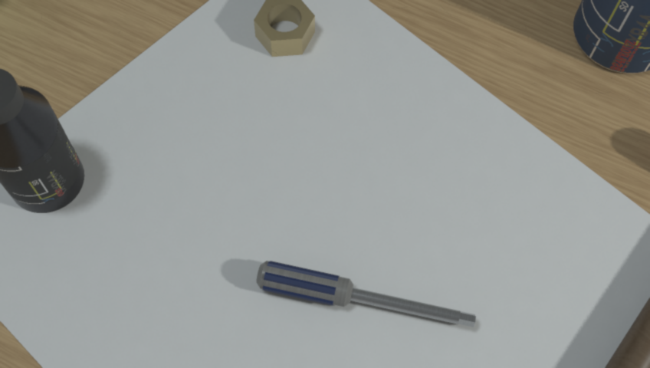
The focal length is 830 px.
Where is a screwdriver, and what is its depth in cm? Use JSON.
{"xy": [345, 292], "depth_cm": 51.2}
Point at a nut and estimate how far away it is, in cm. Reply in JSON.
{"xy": [286, 39], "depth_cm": 59.1}
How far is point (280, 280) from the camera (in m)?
0.52
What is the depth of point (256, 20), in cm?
59.8
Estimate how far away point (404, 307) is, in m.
0.51
